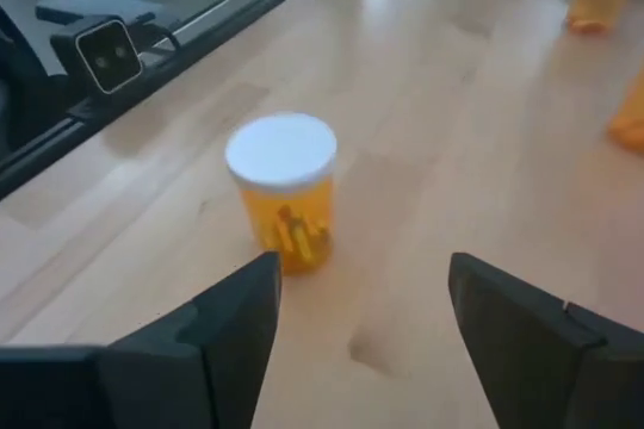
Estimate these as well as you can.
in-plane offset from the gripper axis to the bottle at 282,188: left by 0.028 m; up by 0.014 m
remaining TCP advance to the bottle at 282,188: 0.042 m
